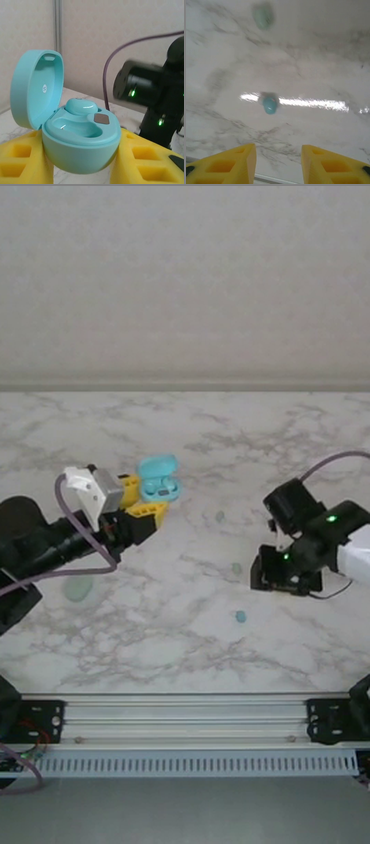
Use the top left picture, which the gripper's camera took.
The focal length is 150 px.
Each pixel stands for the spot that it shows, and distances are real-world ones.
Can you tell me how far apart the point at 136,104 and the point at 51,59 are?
19.0 cm

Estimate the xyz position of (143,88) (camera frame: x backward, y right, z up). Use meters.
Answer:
(-0.232, 0.077, 0.005)

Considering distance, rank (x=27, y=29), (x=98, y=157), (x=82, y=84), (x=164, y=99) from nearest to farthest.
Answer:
1. (x=98, y=157)
2. (x=164, y=99)
3. (x=27, y=29)
4. (x=82, y=84)

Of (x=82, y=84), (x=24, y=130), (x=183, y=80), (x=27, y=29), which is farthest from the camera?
(x=82, y=84)

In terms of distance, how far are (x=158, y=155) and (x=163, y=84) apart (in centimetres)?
19.4

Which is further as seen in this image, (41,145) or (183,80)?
(183,80)

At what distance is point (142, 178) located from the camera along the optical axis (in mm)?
51

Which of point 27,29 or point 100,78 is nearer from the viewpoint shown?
point 27,29

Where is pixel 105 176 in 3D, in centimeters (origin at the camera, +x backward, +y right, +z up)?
(-41.3, 3.8, -23.2)

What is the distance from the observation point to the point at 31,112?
0.077 meters

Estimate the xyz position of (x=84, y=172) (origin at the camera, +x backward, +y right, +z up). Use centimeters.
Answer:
(-6.3, -0.3, -3.4)

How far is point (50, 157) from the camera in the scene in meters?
0.065

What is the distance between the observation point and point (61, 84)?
0.109 m

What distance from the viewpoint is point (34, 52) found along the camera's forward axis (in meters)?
0.063

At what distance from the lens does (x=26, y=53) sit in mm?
62

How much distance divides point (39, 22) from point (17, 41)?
6.09 inches

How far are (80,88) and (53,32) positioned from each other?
0.346 meters

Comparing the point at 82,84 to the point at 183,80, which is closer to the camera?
the point at 183,80

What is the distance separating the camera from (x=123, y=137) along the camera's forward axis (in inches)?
2.98

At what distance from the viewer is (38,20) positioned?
2.244 feet

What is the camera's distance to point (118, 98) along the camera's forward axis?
0.793ft

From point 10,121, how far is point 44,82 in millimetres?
574

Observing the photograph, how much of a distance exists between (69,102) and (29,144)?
1.42 inches
